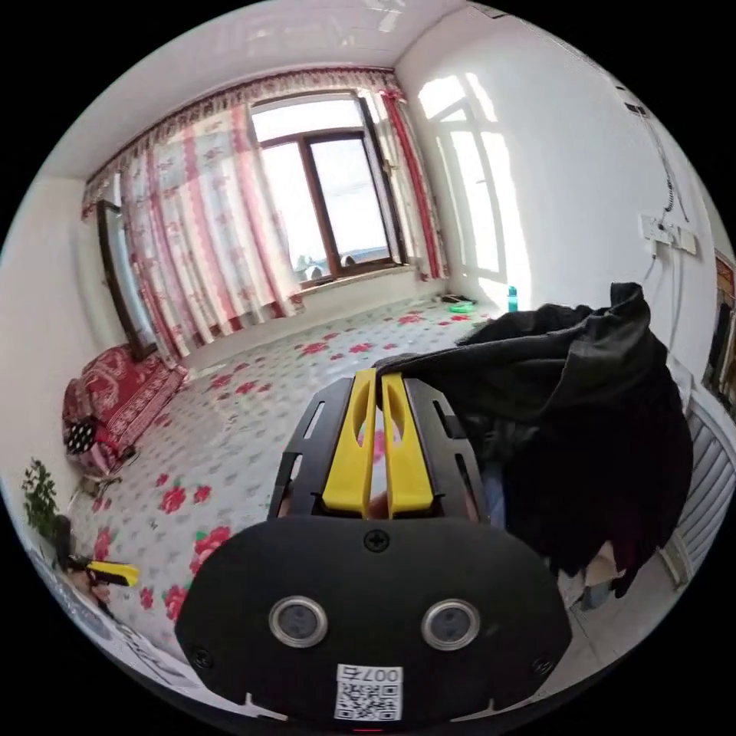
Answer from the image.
- Range to the spot at pixel <356, 244>?
- 1.97 m or so.
- Range to the spot at pixel <221, 305>?
- 1.58 m or so.
- Range to the spot at pixel <252, 451>?
- 0.74 m or so.
- Range to the spot at pixel <404, 246>?
- 1.92 m or so.
- Range to the spot at pixel <394, 258>?
- 2.07 m or so.
- Range to the spot at pixel <363, 280>?
- 1.91 m or so.
- Depth of the spot at pixel <455, 270> from the viewer?
- 1.89 m or so.
- I want to know how far the spot at pixel <221, 305> is from the spot at pixel <252, 451>.
- Close to 1.50 m.
